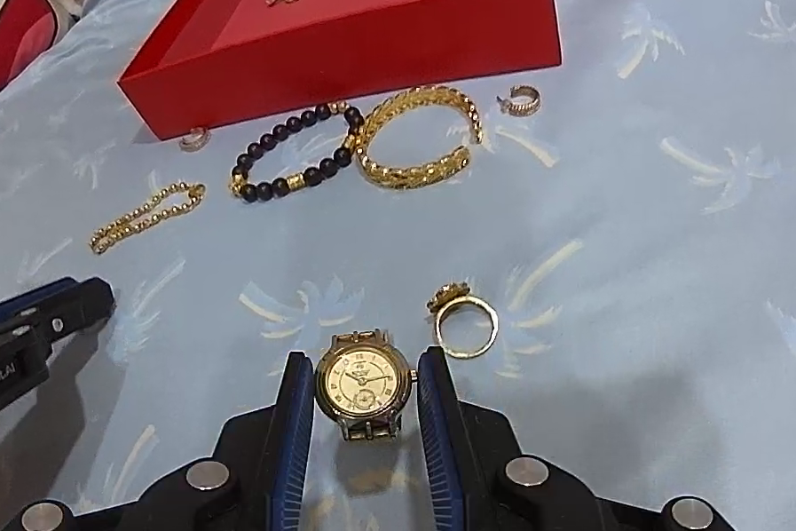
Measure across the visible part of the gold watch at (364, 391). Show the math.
Physical size ≈ 2.5 cm
Endpoints: (360, 332), (368, 439)
Size in pixels = √((368 − 360)² + (439 − 332)²) = 107 px
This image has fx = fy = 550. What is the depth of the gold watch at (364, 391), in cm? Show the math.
Distance from the camera = focal length × physical size ÷ size in pixels = 550 × 2.5 ÷ 107 = 12.9 cm
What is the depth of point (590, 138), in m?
0.211
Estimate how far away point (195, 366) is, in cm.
19.8
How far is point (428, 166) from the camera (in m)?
0.222
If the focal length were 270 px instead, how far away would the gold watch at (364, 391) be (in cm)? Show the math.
Distance from the camera = focal length × physical size ÷ size in pixels = 270 × 2.5 ÷ 107 = 6.3 cm
